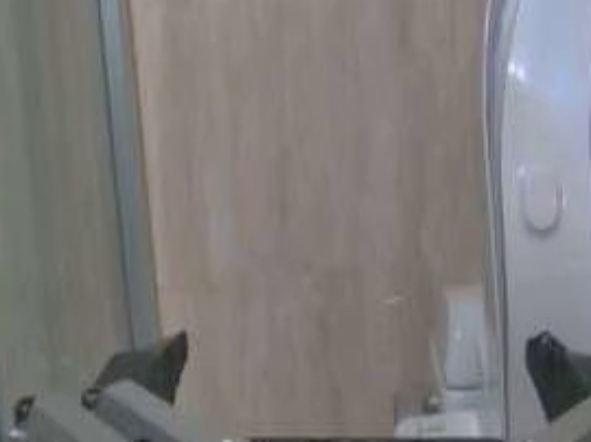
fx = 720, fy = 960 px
[INFO] pixel (298,12) distance to camera: 36.0 in
[INFO] farther one between pixel (64,263) and pixel (574,95): pixel (64,263)
[INFO] measured depth of pixel (500,176): 23.5 in
[INFO] pixel (456,239) depth from viewpoint: 36.9 in
